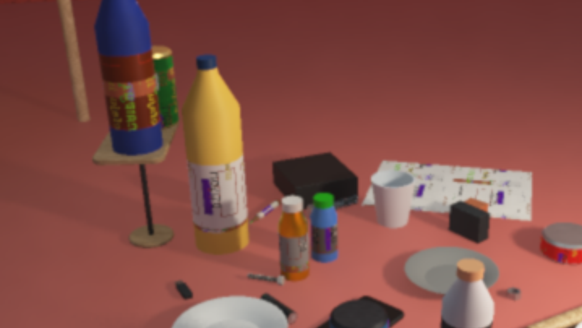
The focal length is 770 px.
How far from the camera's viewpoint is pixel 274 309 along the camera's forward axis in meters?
1.055

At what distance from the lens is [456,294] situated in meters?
0.859

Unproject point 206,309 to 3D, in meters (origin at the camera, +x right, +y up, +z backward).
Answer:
(-0.116, -0.202, -1.069)

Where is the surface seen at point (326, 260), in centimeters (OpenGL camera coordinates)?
(5.7, -15.2, -120.1)

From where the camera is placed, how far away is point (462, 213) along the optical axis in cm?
124.5

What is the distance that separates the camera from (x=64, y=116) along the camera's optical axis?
1.899 meters

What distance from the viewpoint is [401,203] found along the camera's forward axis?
127.7 cm

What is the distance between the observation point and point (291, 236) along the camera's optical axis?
112.6 cm

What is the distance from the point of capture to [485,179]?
4.814ft

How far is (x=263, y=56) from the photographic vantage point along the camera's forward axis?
2.348 meters

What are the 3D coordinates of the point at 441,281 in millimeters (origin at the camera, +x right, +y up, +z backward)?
(226, -175, -1129)

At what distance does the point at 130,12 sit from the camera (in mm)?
1096
